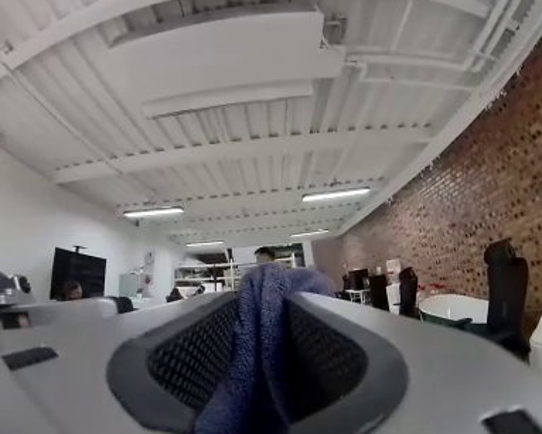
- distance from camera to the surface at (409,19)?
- 1093 mm
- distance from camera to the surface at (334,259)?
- 6062 mm
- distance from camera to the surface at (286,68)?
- 1247 mm
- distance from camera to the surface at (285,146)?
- 2524 mm
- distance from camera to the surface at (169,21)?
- 950 mm
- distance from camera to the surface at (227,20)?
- 889 mm
